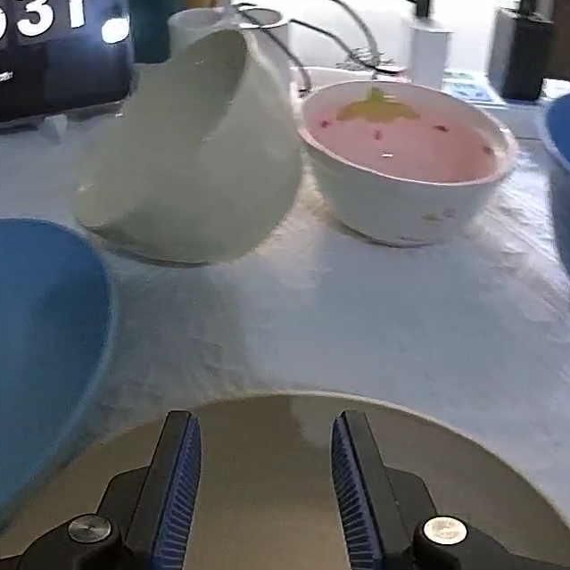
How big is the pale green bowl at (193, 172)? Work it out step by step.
True size ≈ 9.9 cm
Opposite edges: (134, 254), (270, 66)
Size in the image = √((270 − 134)² + (254 − 66)²) = 232 px
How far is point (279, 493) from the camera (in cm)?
17.9
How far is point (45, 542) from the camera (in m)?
0.074
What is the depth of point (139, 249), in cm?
23.9
